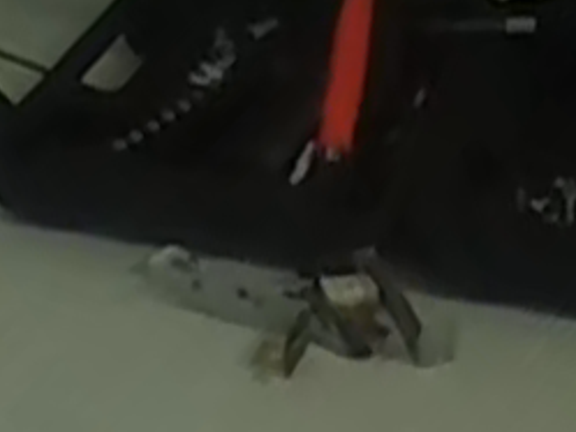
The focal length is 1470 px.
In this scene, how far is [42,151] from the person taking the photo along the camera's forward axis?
0.59 meters

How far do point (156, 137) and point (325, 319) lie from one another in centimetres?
11.5

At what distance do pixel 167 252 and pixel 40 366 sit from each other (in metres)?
0.07

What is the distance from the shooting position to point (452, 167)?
590 mm

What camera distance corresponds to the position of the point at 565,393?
0.49m

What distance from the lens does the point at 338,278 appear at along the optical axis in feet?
1.77

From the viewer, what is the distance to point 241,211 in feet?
1.85

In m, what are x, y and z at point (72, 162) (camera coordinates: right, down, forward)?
(-0.085, -0.021, 0.590)

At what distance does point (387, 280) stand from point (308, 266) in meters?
0.03

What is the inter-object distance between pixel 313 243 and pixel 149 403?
0.10 metres

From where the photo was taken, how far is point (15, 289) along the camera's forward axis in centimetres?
54.4

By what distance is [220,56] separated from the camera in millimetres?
681

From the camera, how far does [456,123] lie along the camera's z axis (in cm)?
60.4

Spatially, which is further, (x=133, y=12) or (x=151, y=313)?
(x=133, y=12)

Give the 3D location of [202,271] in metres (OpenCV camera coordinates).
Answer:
(-0.031, 0.021, 0.544)

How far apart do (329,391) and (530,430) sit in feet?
0.23

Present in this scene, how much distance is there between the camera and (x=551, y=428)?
1.593 ft

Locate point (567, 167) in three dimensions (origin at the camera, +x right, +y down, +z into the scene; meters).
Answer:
(0.113, -0.020, 0.593)

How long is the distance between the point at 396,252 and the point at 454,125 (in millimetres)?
83

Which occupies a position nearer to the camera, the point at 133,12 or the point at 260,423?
the point at 260,423
